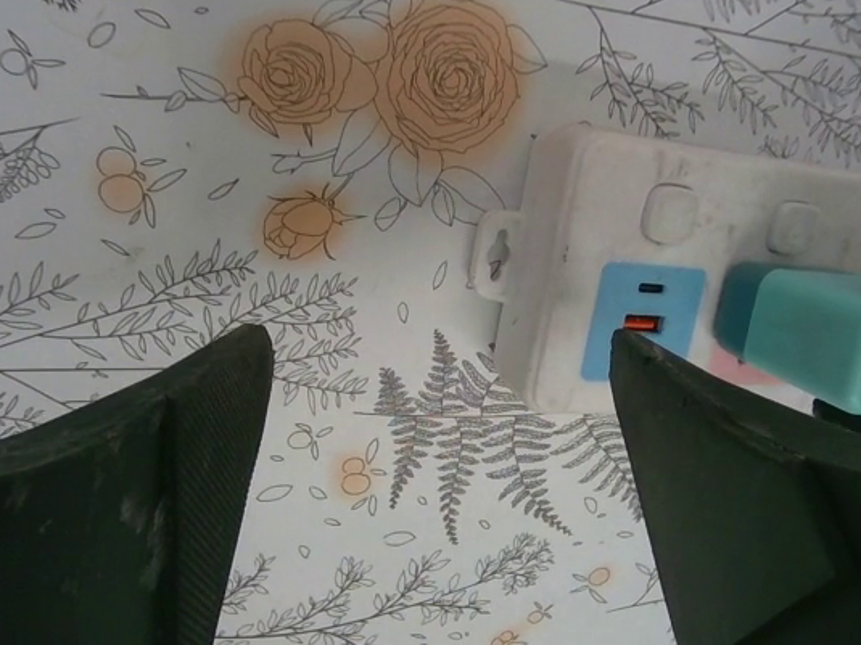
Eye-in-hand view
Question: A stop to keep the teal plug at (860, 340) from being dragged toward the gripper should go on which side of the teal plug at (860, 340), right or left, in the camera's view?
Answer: Left.

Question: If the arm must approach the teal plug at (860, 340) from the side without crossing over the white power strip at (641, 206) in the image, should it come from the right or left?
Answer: Right.

